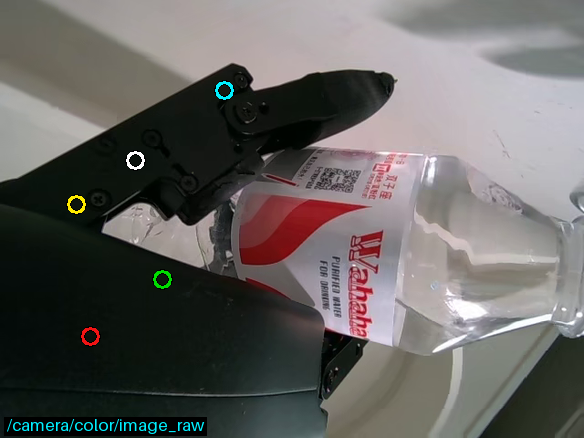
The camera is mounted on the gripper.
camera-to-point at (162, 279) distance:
5.4 centimeters
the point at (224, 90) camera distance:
8.0 centimeters
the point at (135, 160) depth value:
6.8 centimeters
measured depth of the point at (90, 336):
4.5 centimeters
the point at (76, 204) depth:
6.1 centimeters
